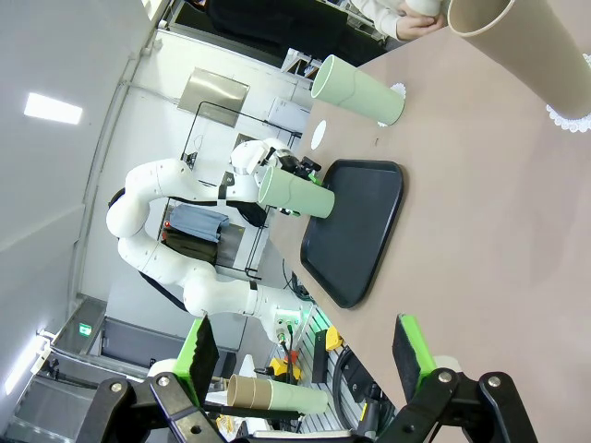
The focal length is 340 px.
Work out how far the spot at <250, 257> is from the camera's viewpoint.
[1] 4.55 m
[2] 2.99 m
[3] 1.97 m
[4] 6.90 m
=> [1]
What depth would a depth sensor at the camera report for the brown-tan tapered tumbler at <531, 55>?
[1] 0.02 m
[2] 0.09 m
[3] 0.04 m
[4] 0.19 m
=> [4]
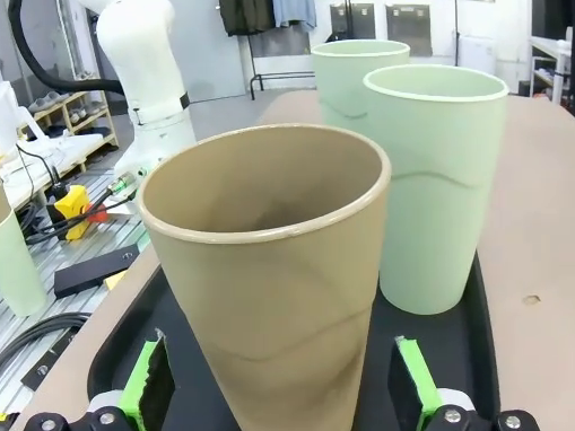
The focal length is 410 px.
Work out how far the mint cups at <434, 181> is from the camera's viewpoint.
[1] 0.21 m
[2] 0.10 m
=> [1]
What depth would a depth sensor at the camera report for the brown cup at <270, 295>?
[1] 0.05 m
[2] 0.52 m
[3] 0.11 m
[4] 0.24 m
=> [3]
